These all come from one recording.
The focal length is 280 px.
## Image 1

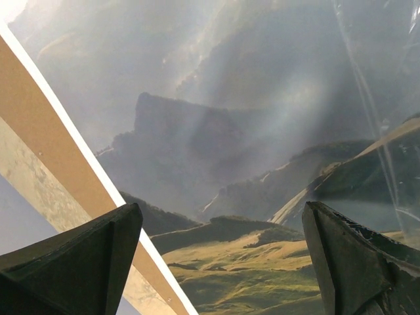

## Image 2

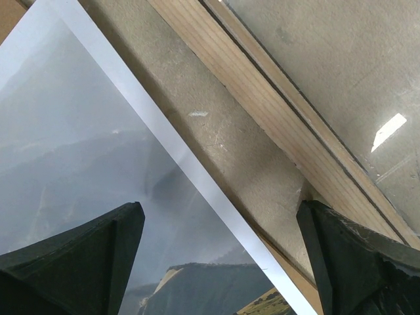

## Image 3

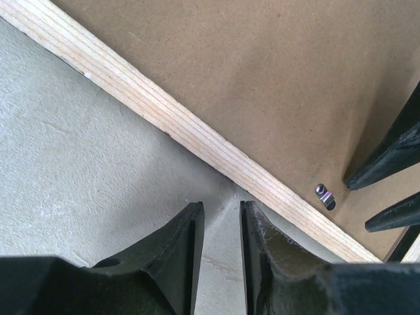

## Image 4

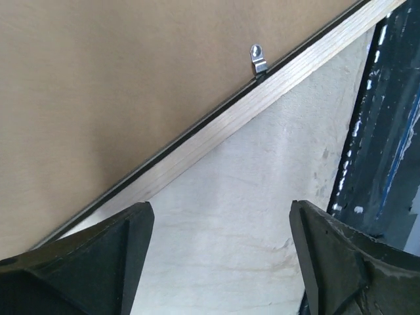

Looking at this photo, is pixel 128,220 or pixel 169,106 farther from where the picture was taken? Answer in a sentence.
Of pixel 128,220 and pixel 169,106, the one sitting further away is pixel 169,106.
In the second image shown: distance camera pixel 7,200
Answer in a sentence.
The distance from the camera to pixel 7,200 comes out to 19.9 centimetres.
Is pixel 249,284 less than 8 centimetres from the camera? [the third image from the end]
no
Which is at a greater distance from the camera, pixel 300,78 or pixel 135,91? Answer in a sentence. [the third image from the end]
Comparing pixel 300,78 with pixel 135,91, the object at greater depth is pixel 135,91.
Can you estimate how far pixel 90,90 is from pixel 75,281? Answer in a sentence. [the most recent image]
The Euclidean distance from pixel 75,281 to pixel 90,90 measures 9.7 centimetres.
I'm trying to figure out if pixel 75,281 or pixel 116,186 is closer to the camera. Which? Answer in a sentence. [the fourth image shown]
Between pixel 75,281 and pixel 116,186, the one closer to the camera is pixel 75,281.
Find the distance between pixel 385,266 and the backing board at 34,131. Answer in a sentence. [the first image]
Taking depth into account, pixel 385,266 and the backing board at 34,131 are 29.1 centimetres apart.
